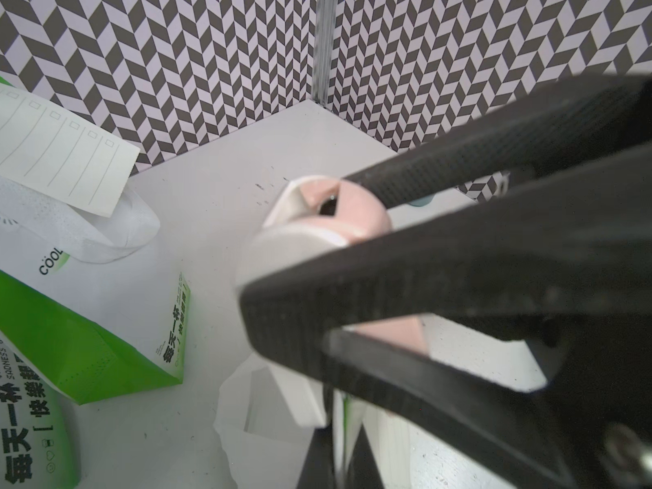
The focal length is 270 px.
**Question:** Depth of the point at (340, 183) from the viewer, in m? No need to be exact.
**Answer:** 0.07 m

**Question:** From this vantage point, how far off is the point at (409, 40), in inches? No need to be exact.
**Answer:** 23 in

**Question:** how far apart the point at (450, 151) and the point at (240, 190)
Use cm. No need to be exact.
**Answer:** 48 cm

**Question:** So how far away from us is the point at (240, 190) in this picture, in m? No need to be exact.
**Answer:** 0.50 m

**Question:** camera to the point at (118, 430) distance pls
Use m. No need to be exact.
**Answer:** 0.27 m

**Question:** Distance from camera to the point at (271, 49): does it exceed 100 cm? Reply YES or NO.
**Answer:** NO

